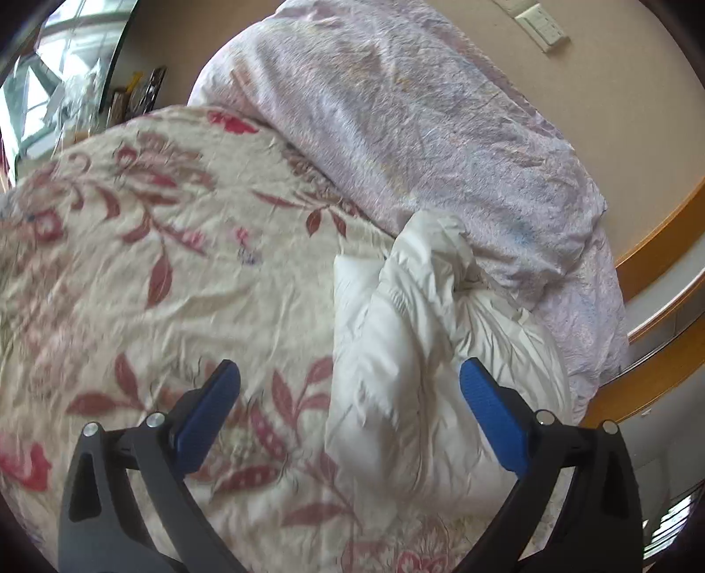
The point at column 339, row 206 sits 12 inches from the camera.
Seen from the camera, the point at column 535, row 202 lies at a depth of 12 inches.
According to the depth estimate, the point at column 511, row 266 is 13 inches from the camera.
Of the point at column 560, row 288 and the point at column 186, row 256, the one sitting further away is the point at column 560, row 288.
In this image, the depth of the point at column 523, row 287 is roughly 14 inches.
